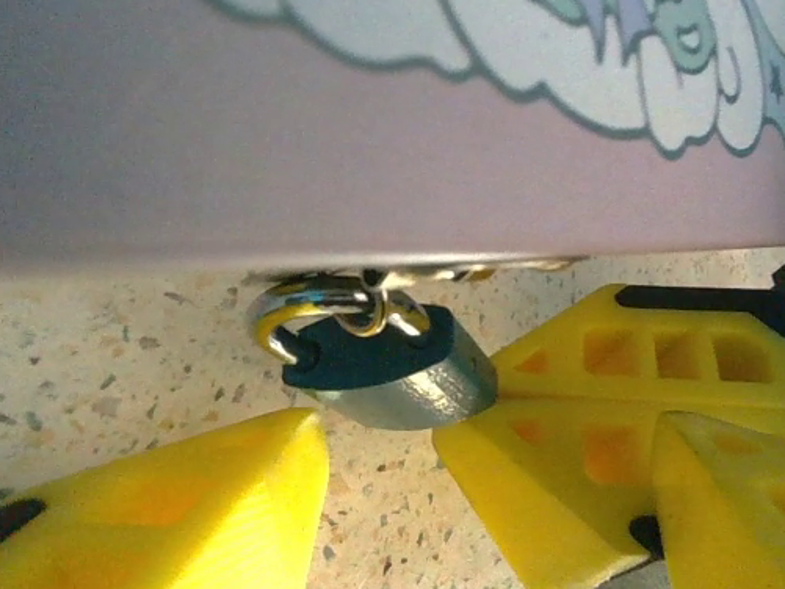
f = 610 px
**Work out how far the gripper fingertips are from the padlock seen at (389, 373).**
2.4 cm

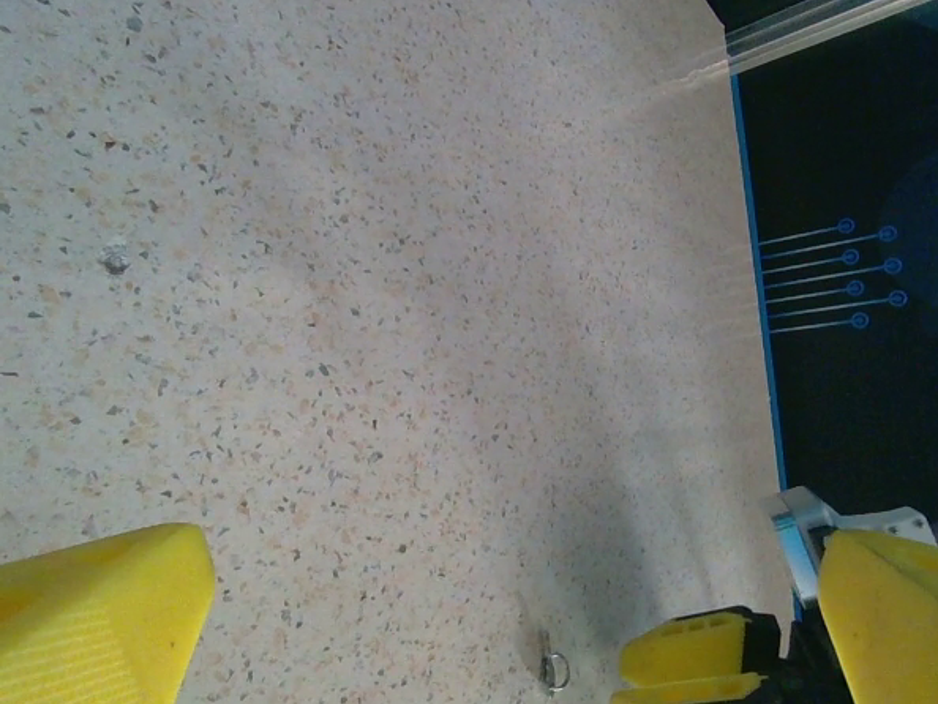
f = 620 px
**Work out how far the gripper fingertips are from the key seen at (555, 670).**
23.9 cm

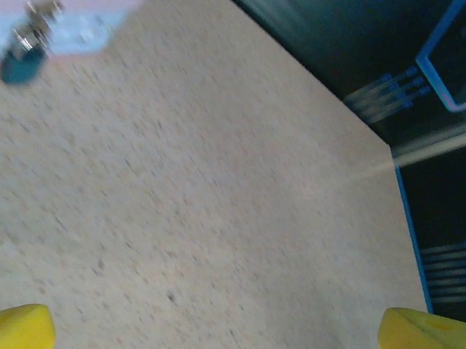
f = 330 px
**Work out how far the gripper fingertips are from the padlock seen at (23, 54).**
20.8 cm

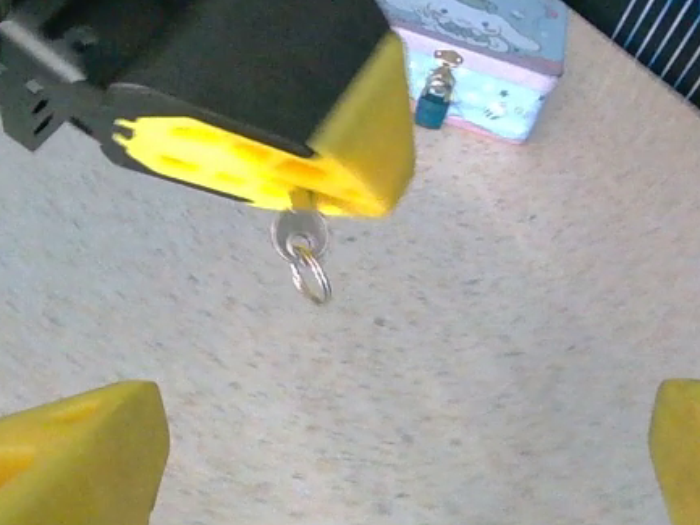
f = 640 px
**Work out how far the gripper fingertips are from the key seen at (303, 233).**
5.9 cm

